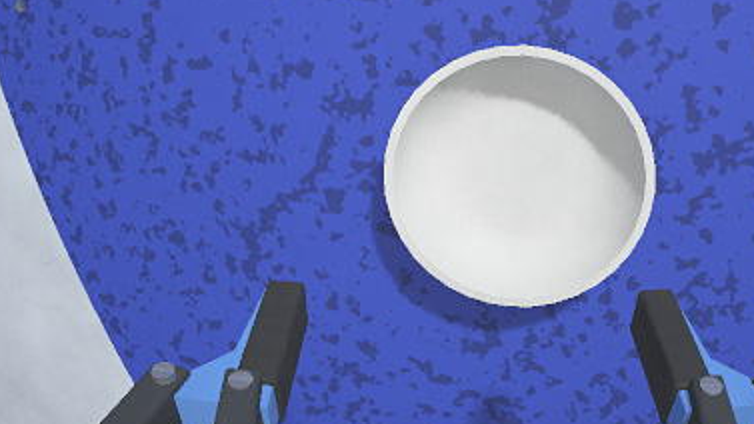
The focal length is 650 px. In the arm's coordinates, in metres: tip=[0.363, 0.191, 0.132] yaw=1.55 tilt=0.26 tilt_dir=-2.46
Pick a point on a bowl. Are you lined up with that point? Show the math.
Bowl: at (519, 177)
Where the gripper would land: (502, 193)
Offset right in the image ≈ 0.005 m
Offset up in the image ≈ 0.006 m
Image right, in the arm's axes = (cos(yaw), sin(yaw)) = (cos(1.55), sin(1.55)) = (0.021, 1.000)
Image up, in the arm's axes = (-sin(yaw), cos(yaw)) = (-1.000, 0.021)
Move = offset right × image right + offset up × image up = 0.005 × (0.021, 1.000) + 0.006 × (-1.000, 0.021) = (-0.006, 0.005) m
New position = tip + move = (0.363, 0.191) + (-0.006, 0.005) = (0.357, 0.196) m
Distance to move = √((-0.006)² + 0.005²) = 0.008 m
Lined up (within 0.02 m)? 0.008 < 0.02, so yes
